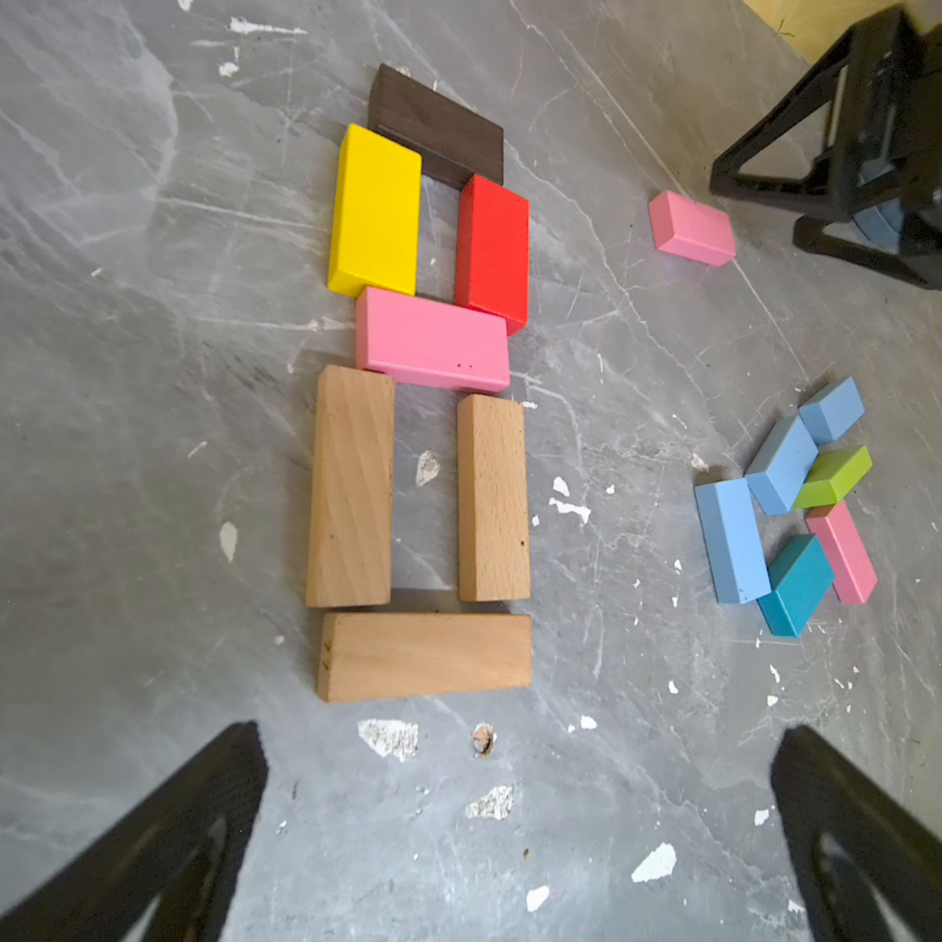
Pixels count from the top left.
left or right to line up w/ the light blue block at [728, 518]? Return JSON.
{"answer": "right"}

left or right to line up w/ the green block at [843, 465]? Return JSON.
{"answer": "right"}

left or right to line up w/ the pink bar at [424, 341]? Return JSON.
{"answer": "left"}

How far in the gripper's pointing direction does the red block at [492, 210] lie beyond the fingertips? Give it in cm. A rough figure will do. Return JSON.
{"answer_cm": 19}

